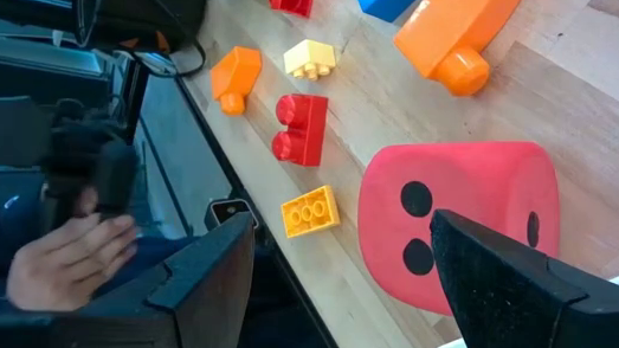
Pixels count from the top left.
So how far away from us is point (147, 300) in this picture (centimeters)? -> Approximately 6.1 cm
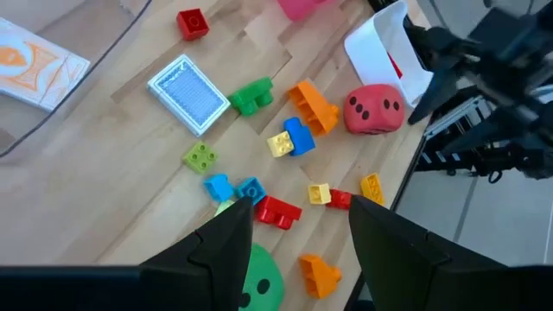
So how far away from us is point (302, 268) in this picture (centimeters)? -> Approximately 45.1 cm
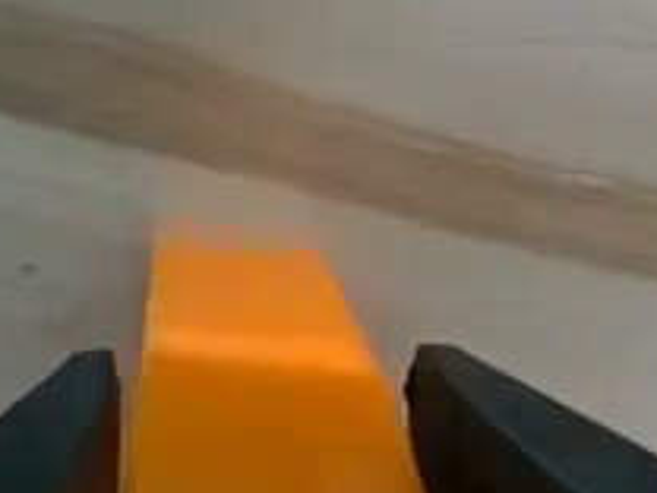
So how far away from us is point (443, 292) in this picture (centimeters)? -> Approximately 11.8 cm
